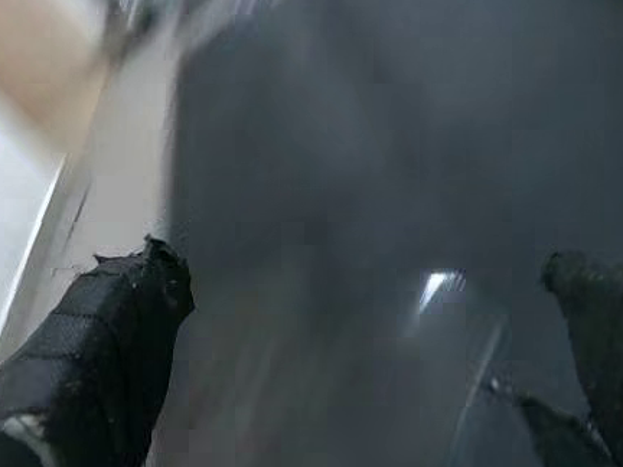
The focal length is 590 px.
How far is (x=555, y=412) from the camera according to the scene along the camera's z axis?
112mm

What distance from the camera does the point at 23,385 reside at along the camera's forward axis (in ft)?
0.211

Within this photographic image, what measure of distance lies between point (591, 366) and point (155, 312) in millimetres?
67

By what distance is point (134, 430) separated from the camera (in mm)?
83

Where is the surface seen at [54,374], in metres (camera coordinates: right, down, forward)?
(-0.028, 0.015, 0.066)

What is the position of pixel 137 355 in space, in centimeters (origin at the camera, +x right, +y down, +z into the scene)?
(-2.4, 1.7, 8.3)

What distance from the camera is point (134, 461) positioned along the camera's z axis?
3.29 inches

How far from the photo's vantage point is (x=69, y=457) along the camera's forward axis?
66mm

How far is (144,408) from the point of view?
0.087 metres

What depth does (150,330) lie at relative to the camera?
0.292ft

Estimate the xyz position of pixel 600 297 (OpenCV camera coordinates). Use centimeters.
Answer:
(4.2, 0.9, 8.5)

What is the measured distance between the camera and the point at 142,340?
0.086 metres

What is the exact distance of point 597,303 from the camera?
0.281ft

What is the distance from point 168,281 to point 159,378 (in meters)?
0.015
